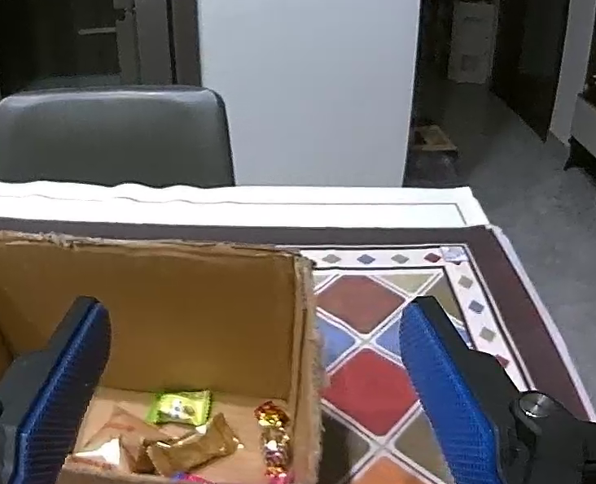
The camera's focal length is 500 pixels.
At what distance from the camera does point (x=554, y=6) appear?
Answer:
2281 millimeters
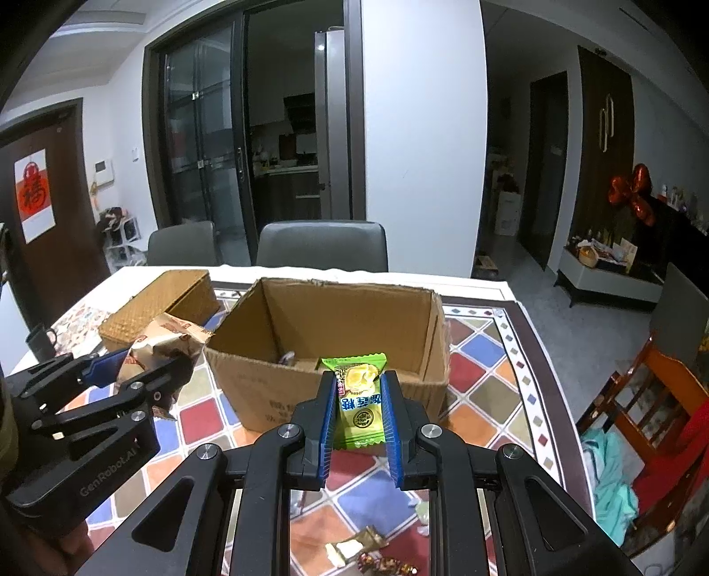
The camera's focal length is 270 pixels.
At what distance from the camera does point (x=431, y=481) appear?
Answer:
60 millimeters
